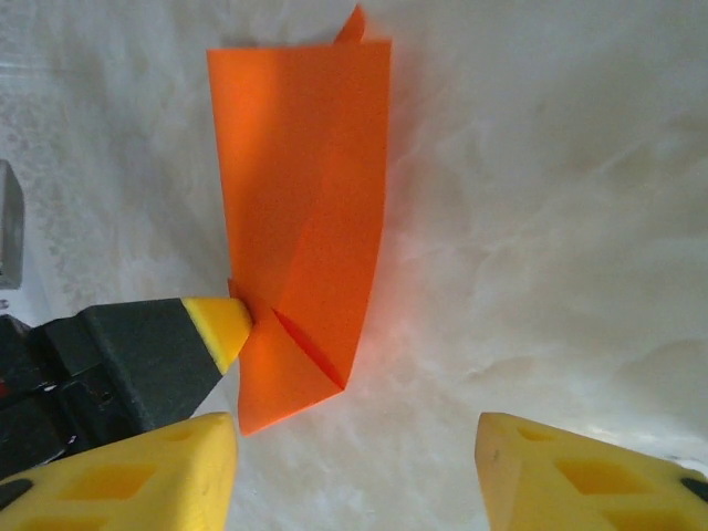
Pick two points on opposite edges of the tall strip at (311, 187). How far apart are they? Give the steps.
Real size ≈ 12.6 cm
Edge pixels: (299, 47), (330, 398)
Size in pixels = √((330 - 299)² + (398 - 47)²) = 352 px
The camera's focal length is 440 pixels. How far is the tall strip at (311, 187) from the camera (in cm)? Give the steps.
Depth = focal length × real size / size in pixels = 440 × 12.6 / 352 = 15.8 cm
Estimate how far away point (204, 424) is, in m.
0.08
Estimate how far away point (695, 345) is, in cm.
8.8
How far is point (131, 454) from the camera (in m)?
0.07
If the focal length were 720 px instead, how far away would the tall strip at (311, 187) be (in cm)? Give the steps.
Depth = focal length × real size / size in pixels = 720 × 12.6 / 352 = 25.8 cm
